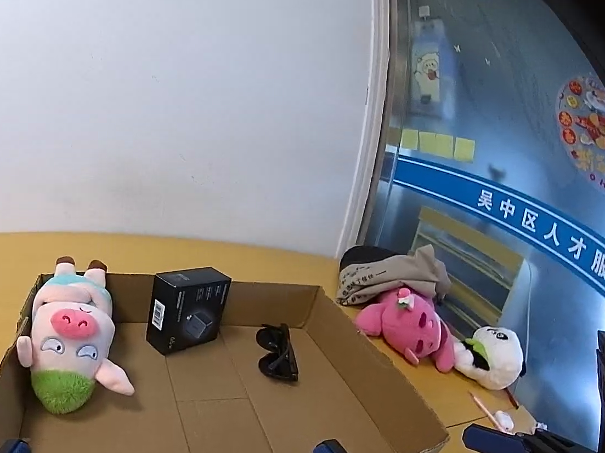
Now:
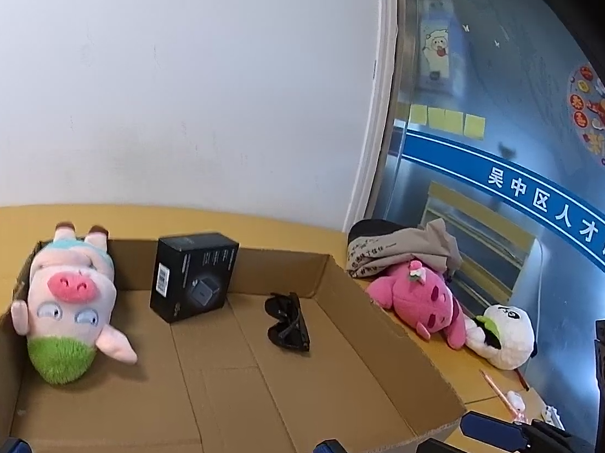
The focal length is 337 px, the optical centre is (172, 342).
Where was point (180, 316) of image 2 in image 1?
[174, 349]
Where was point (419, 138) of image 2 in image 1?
[410, 163]
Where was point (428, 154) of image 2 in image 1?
[419, 178]
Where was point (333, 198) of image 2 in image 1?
[326, 225]
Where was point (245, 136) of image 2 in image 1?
[239, 166]
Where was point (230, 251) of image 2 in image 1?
[223, 286]
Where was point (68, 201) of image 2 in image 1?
[68, 230]
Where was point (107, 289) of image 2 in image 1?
[106, 325]
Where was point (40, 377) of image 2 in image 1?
[43, 407]
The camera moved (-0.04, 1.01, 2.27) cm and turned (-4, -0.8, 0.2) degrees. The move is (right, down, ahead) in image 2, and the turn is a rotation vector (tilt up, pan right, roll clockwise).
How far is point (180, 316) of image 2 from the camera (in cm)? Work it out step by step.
Same point in image 1: (174, 349)
Lens distortion: small
Corrected for the turn = (174, 349) rotated by (4, 0.8, -0.2) degrees = (179, 325)
Shift in y = 325 - 316 = 9 px, too small to triangulate
Depth by eye ~ 42.5 cm
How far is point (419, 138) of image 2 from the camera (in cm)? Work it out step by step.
Same point in image 1: (410, 163)
Lens distortion: too large to triangulate
Depth by eye ~ 70.2 cm
